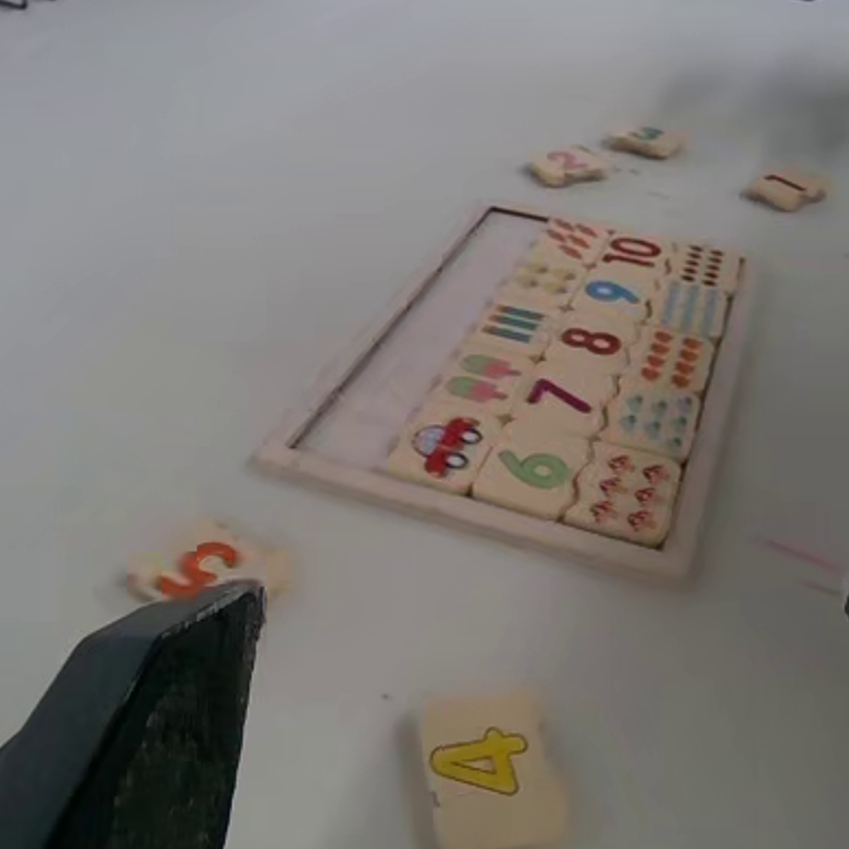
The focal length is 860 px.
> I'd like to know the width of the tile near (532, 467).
Just about 2.6 cm.
